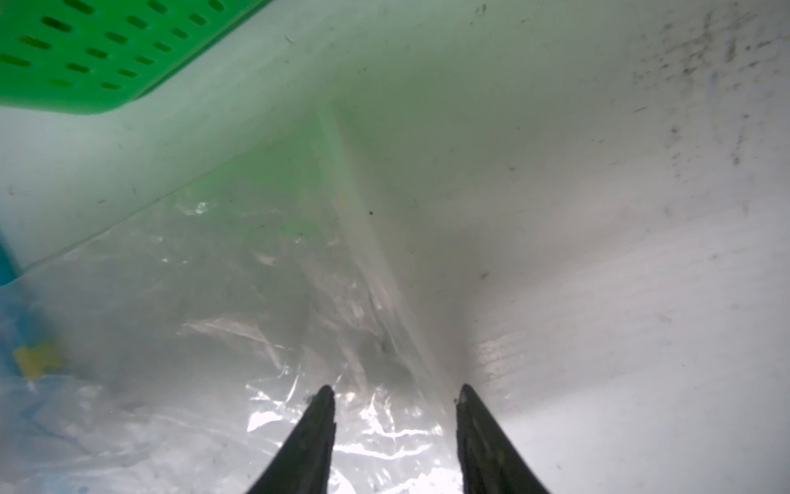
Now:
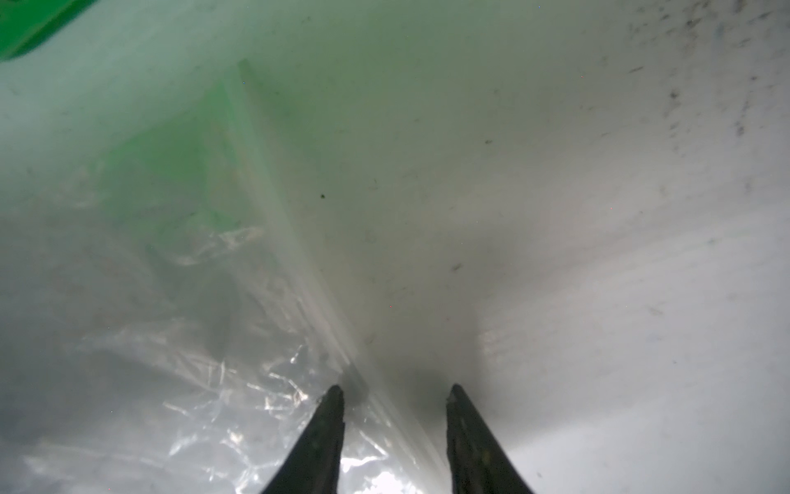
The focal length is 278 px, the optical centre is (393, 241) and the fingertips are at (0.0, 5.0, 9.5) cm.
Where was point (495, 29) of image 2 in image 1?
[518, 77]
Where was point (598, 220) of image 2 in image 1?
[608, 235]
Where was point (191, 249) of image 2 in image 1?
[279, 252]
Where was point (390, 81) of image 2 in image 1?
[432, 119]
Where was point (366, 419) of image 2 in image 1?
[413, 407]
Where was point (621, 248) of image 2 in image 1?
[629, 261]
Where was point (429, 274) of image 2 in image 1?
[464, 280]
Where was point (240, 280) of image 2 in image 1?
[317, 279]
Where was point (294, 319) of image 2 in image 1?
[363, 316]
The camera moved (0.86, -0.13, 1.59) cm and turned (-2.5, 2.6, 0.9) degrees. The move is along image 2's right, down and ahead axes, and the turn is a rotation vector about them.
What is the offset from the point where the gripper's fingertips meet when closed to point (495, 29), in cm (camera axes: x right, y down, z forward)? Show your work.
In image 1: (518, 77)
Lens distortion: small
Corrected for the turn = (518, 77) rotated by (2.5, -2.6, -0.9) degrees = (504, 62)
Shift in y = 62 - 29 = 33 px
Pixels from centre = 62 - 241 = -179 px
Depth = (focal length * move down - pixels from centre * move ahead) / shift = (278 * (-0.13) - (-179) * 1.59) / 33 = (-36.14 - (-284.61)) / 33 = 248.47 / 33 = 7.5 cm
Right of the camera ~ 2.8 cm
Down from the camera ~ -5.4 cm
From the fingertips = (right, down, depth) - fingertips = (2.8, -5.4, 7.5) - (0.0, 5.0, 9.5) = (2.8, -10.4, -2.0) cm
Between the fingers? no
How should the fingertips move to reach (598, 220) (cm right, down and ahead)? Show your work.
In image 1: (608, 235)
Lens distortion: small
Corrected for the turn = (608, 235) rotated by (2.5, -2.6, -0.9) degrees = (589, 220)
Shift in x = 589 - 598 = -9 px, too small to triangulate
Depth by eye ~ 8.7 cm
Right of the camera = (x - centre x) * depth / focal length = (598 - 393) * 8.7 / 278 = 6.4 cm
Down from the camera = (y - centre y) * depth / focal length = (220 - 241) * 8.7 / 278 = -0.7 cm
From the fingertips = (right, down, depth) - fingertips = (6.4, -0.7, 8.7) - (0.0, 5.0, 9.5) = (6.4, -5.7, -0.8) cm
Between the fingers? no
